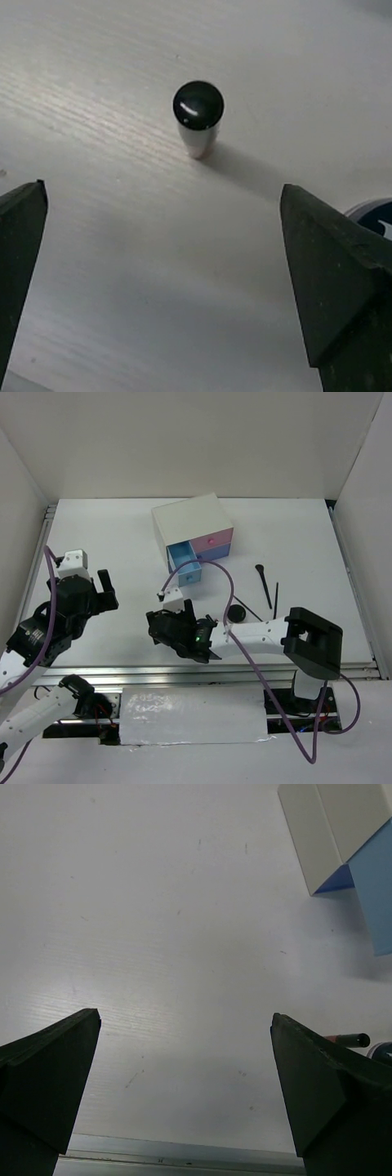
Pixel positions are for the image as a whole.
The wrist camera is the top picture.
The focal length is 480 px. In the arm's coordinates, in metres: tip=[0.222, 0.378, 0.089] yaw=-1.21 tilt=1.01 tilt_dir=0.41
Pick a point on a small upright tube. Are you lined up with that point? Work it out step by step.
Small upright tube: at (198, 114)
Spot straight below the gripper: (181, 200)
Offset right in the image ≈ 0.014 m
Offset up in the image ≈ 0.022 m
Image right, in the arm's axes = (cos(yaw), sin(yaw)) = (cos(-1.21), sin(-1.21)) = (0.353, -0.936)
Image up, in the arm's axes = (-sin(yaw), cos(yaw)) = (0.936, 0.353)
Move = offset right × image right + offset up × image up = 0.014 × (0.353, -0.936) + 0.022 × (0.936, 0.353) = (0.026, -0.005) m
Target = tip + move = (0.222, 0.378) + (0.026, -0.005) = (0.248, 0.373) m
Distance to move = √(0.026² + (-0.005)²) = 0.026 m
Lined up (within 0.02 m)? 0.026 ≥ 0.02, so no
